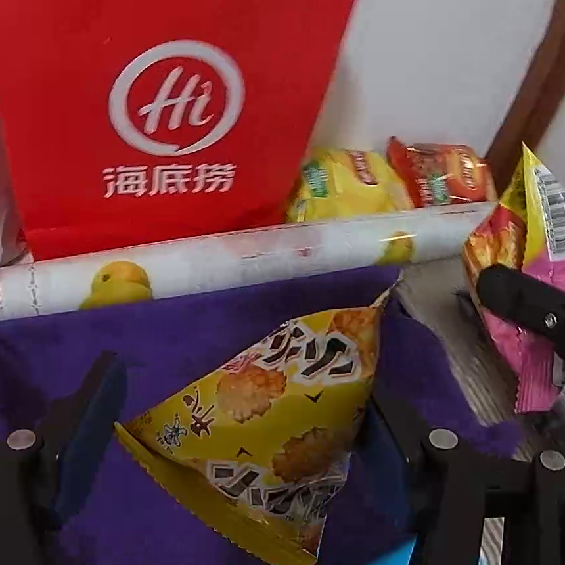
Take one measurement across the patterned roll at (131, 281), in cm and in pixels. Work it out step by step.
True size ≈ 3.7 cm
Endpoints: (126, 248), (135, 300)
Size in pixels = √((135 − 126)² + (300 − 248)²) = 53 px
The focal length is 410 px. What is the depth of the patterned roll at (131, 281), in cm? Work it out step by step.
Depth = focal length × true size ÷ size in pixels = 410 × 3.7 ÷ 53 = 28.6 cm
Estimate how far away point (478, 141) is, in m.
0.56
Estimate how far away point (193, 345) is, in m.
0.29
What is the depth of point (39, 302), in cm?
24.6
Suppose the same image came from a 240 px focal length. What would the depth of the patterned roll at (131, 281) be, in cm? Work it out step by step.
Depth = focal length × true size ÷ size in pixels = 240 × 3.7 ÷ 53 = 16.8 cm
